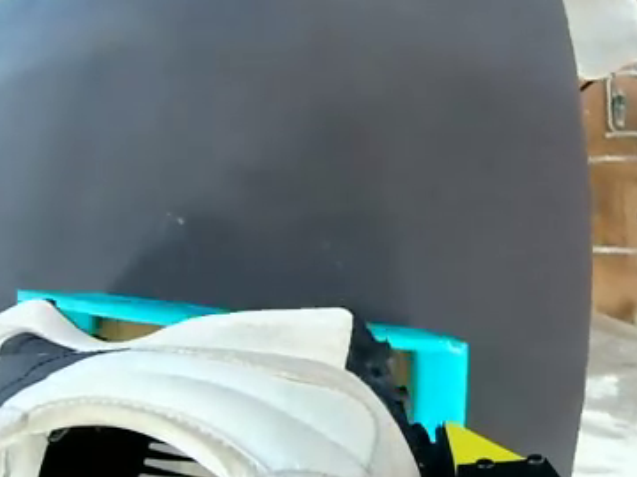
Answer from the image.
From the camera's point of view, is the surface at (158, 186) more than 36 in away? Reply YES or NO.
NO
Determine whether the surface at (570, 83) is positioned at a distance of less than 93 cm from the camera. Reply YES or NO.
YES
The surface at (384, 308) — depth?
roughly 37.6 cm
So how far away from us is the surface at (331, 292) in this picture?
roughly 38.0 cm
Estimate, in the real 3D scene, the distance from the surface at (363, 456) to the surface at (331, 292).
roughly 31.1 cm
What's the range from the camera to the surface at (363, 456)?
roughly 6.9 cm
